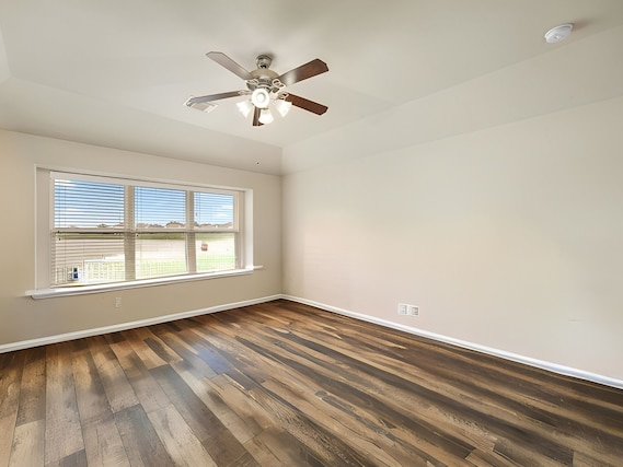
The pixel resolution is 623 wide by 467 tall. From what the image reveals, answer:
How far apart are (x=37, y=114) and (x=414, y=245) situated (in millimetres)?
4406

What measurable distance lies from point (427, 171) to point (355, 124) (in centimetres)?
107

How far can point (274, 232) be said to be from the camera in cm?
543

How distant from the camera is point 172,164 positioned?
408 cm

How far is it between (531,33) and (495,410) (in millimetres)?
2668

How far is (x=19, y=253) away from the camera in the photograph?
9.71ft

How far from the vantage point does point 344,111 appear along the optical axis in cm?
325

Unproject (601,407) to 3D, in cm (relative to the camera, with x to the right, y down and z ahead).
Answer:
(214, 129, 223)

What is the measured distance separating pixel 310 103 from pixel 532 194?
233cm

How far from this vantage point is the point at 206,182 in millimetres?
4469

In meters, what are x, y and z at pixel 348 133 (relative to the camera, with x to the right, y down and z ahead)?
(0.48, -1.32, 3.82)

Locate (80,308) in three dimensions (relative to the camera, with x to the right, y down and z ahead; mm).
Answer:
(-2817, 920, 3321)

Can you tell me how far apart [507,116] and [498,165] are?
477mm

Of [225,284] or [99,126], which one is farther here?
[225,284]

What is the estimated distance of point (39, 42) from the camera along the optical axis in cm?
191

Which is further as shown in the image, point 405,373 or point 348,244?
point 348,244

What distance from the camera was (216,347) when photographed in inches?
125

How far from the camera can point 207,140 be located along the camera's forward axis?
3820 mm

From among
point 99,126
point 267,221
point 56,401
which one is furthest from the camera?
point 267,221

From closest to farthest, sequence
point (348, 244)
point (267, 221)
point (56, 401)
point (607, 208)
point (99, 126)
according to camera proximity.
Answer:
point (56, 401), point (607, 208), point (99, 126), point (348, 244), point (267, 221)

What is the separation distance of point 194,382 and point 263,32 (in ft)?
9.20

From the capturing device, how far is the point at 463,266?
3.35 metres
